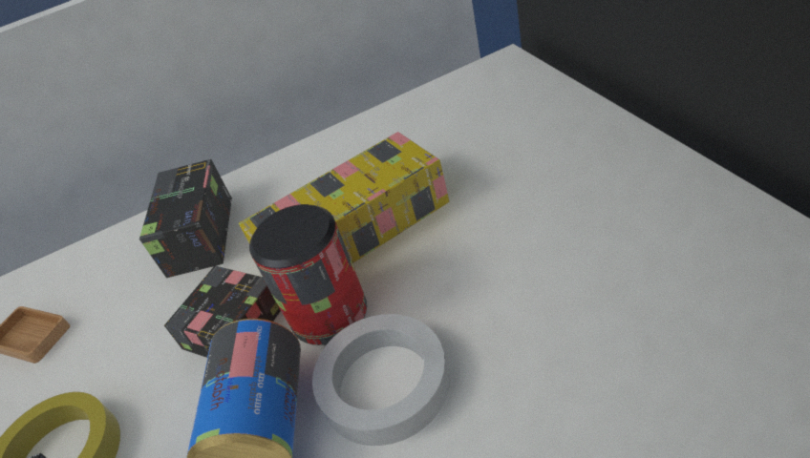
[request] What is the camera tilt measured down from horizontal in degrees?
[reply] 41 degrees.
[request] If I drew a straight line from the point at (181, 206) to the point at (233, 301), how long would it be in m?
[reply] 0.15 meters.
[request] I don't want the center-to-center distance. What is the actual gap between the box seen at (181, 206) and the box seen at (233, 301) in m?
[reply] 0.04 meters.
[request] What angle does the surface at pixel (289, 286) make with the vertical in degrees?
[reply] 0 degrees.
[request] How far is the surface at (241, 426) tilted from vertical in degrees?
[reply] 67 degrees.
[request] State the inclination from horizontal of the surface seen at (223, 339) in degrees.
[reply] 20 degrees.
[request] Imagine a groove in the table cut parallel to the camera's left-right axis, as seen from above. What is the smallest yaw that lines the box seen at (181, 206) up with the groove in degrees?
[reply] 83 degrees.
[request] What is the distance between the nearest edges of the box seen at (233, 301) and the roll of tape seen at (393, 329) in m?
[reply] 0.08 meters.
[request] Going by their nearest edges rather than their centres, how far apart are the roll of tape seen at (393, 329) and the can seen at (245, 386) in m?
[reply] 0.01 meters.
